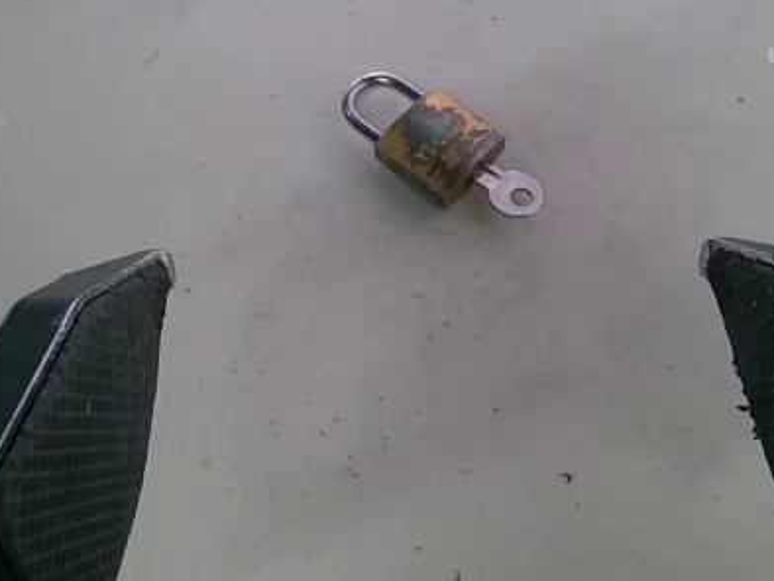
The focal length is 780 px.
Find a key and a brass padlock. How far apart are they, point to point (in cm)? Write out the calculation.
Key: at (509, 191), depth ~ 18.8 cm
Brass padlock: at (437, 144), depth ~ 18.9 cm
Gap across the image ~ 2.1 cm
Depth gap = 18.9 - 18.8 = 0.1 cm
Straight-line distance = sqrt(gap across the image**2 + depth gap**2) = sqrt(2.1**2 + 0.1**2) = 2.1 cm
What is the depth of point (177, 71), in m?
0.218
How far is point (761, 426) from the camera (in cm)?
9.0
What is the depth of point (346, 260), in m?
0.185
